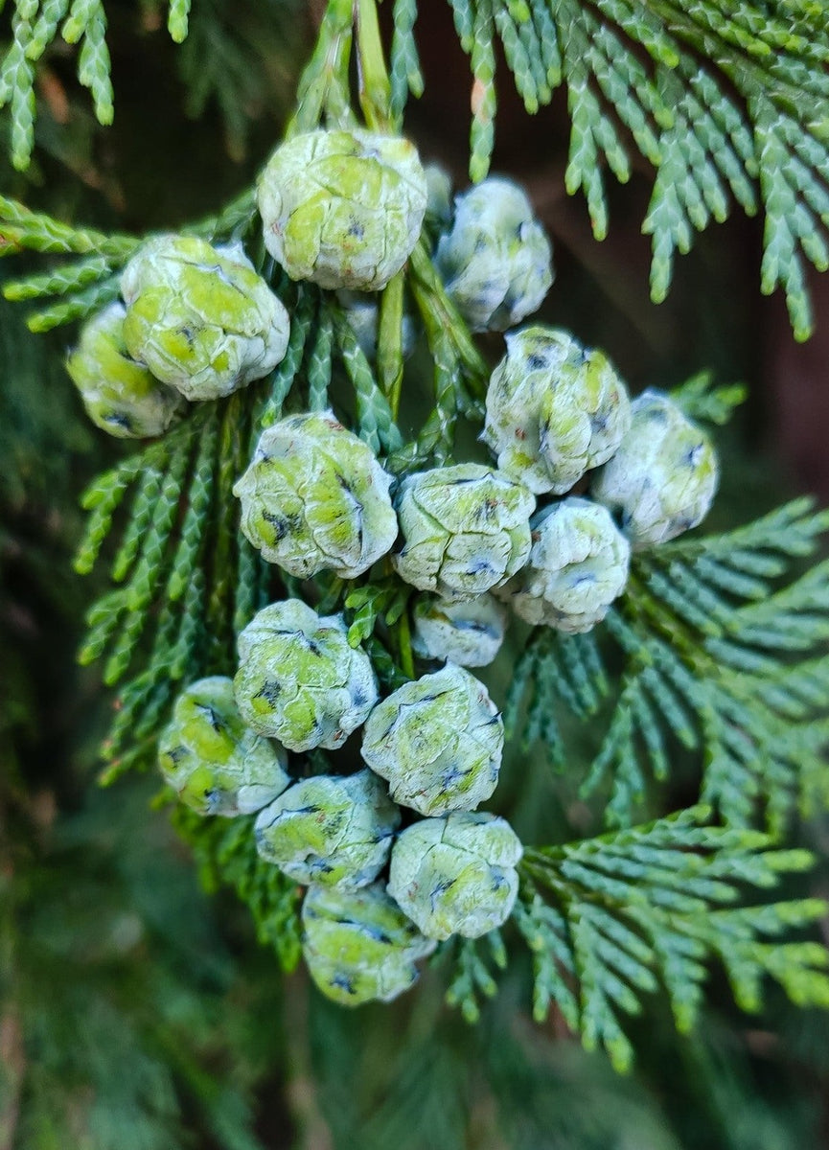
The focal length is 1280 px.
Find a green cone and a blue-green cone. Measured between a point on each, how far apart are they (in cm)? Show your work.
Green cone: pixel (201, 316), depth ≈ 8.5 cm
Blue-green cone: pixel (553, 409), depth ≈ 8.7 cm
Difference in the image plane ≈ 2.4 cm
Depth difference = 8.7 - 8.5 = 0.2 cm
Straight-line distance = sqrt(difference in the image plane^2 + depth difference^2) = sqrt(2.4^2 + 0.2^2) = 2.4 cm
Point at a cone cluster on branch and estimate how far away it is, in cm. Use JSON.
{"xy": [421, 536], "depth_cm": 8.6}
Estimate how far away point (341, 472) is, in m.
0.084
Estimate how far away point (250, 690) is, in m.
0.086
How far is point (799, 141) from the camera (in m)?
0.103
